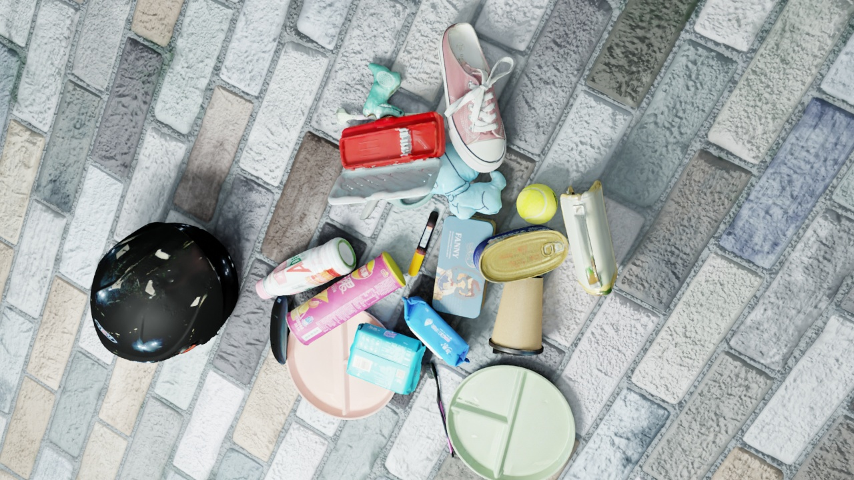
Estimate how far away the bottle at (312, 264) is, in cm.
112.1
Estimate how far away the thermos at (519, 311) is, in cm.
102.6
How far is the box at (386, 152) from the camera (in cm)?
100.8
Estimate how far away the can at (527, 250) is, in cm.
98.0
